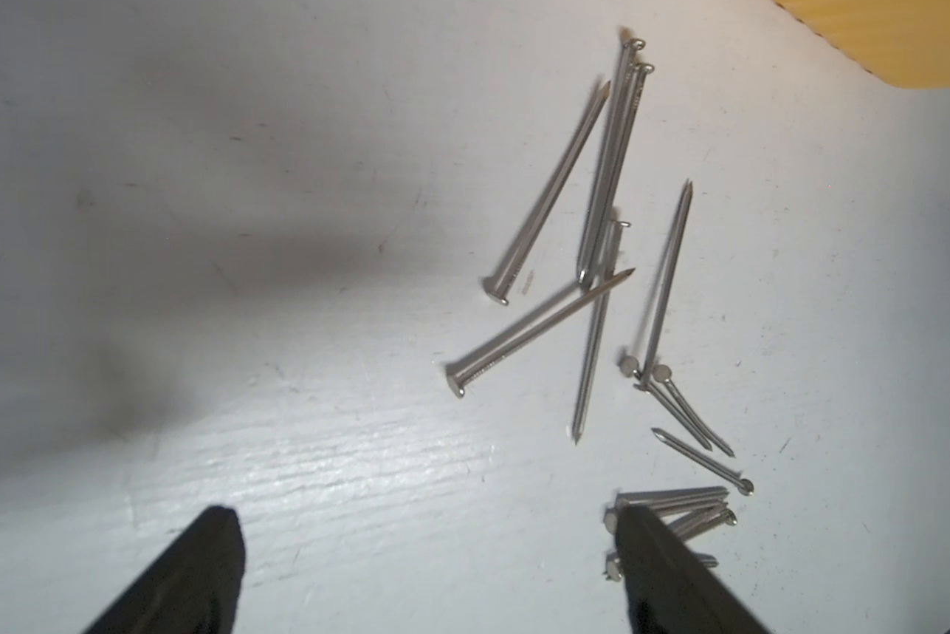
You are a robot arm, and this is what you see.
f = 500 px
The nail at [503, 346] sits 2.6 in from the gripper's fingertips.
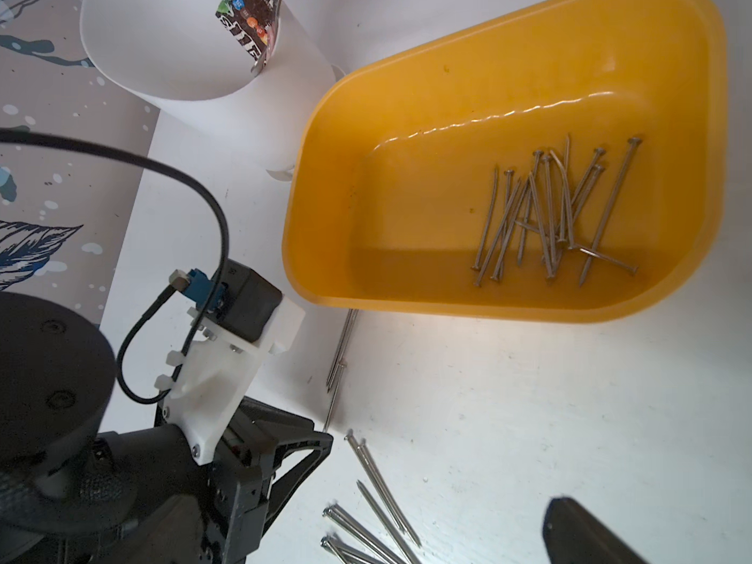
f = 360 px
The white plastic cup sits 14.1 in from the gripper's fingertips.
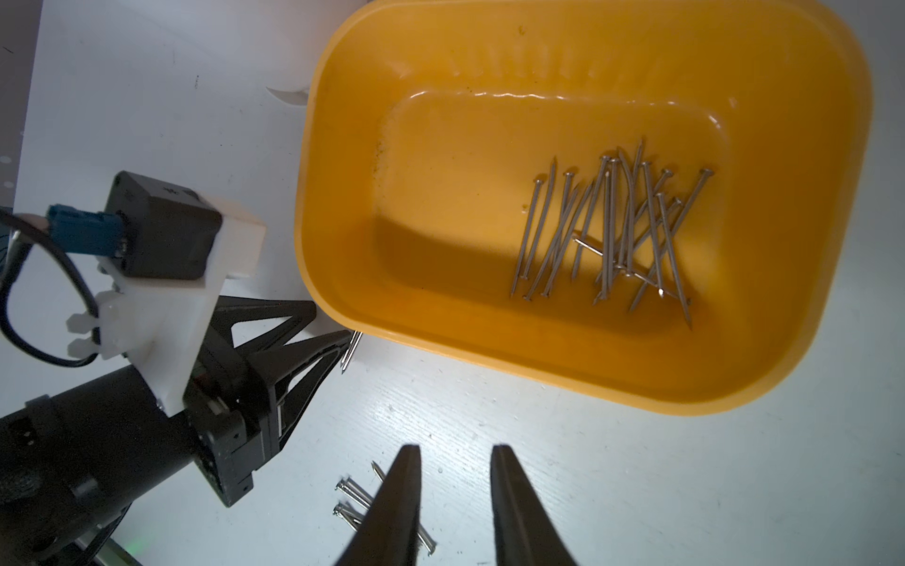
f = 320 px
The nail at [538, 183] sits 6.3 in from the gripper's fingertips.
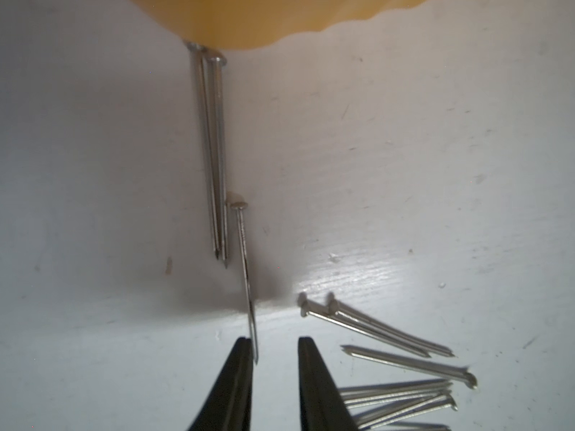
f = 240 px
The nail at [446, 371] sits 3.9 in from the gripper's fingertips.
